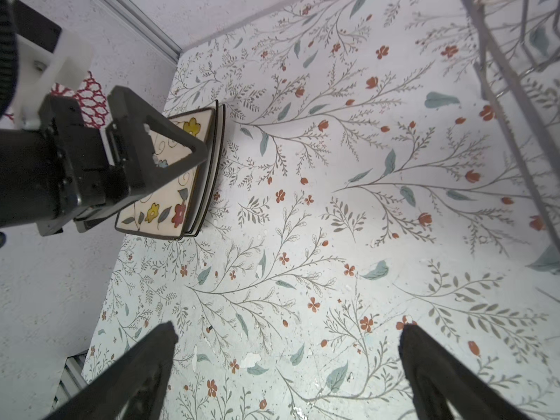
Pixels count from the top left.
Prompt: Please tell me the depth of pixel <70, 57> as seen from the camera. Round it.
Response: Pixel <70, 57> sits about 0.18m away.

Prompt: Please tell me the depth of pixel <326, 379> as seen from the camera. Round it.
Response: Pixel <326, 379> sits about 0.24m away.

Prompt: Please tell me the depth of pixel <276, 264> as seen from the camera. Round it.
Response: Pixel <276, 264> sits about 0.30m away.

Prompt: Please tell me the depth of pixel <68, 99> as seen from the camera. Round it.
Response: Pixel <68, 99> sits about 0.15m away.

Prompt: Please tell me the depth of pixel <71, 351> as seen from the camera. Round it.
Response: Pixel <71, 351> sits about 0.55m away.

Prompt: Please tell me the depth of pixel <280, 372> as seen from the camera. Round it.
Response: Pixel <280, 372> sits about 0.27m away.

